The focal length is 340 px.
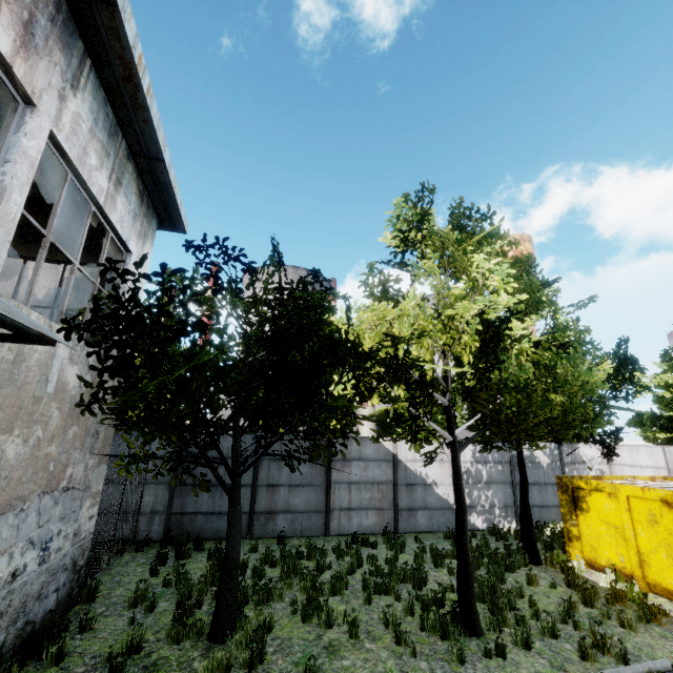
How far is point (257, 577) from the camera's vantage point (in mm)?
8727

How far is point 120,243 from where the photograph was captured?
813 cm

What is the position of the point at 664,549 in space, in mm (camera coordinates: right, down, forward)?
(8343, 5423, 8570)

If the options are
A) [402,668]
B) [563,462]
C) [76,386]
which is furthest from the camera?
[563,462]

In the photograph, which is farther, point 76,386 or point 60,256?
point 60,256

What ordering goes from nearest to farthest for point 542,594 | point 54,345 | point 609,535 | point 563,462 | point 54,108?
1. point 54,345
2. point 54,108
3. point 542,594
4. point 609,535
5. point 563,462

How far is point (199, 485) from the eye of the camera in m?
5.88

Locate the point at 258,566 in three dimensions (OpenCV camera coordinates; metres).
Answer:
(-2.09, 6.14, 8.99)

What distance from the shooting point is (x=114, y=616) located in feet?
22.9

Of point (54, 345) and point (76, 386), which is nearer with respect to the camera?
point (54, 345)

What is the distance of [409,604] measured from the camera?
739 centimetres

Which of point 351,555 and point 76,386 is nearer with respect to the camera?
point 76,386

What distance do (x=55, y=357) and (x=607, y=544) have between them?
47.9ft

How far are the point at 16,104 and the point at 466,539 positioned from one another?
1070 centimetres

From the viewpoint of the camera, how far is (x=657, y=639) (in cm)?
672

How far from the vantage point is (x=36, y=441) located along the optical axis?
5.45 meters

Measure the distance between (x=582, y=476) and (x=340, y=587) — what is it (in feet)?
30.8

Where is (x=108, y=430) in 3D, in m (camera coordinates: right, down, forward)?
(-5.53, 2.29, 8.17)

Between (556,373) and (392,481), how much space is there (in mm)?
8946

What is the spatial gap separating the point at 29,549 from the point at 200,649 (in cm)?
337

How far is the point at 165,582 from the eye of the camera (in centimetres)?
836

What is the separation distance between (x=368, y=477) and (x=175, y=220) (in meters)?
11.9

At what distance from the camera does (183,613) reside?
706cm
